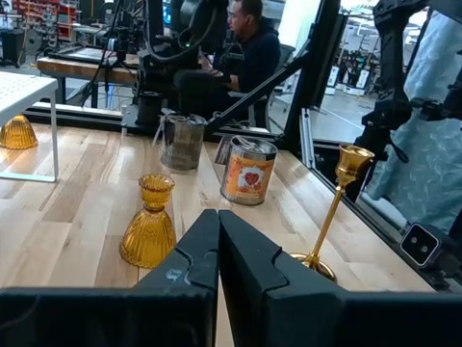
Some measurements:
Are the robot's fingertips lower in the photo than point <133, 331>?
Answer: No.
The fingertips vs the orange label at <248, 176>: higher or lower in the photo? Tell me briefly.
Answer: The fingertips are lower in the photo.
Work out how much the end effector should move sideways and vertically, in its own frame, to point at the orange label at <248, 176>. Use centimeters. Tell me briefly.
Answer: Go 8.1 cm right and 11.3 cm down.
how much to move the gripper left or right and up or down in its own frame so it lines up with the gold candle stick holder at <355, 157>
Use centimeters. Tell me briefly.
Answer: Move the gripper 14.9 cm right and 3.0 cm down.
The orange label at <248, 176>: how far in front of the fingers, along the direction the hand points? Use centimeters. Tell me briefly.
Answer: Around 36.5 cm forward.
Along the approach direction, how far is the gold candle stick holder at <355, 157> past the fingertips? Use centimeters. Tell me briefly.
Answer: Looks like 19.2 cm.
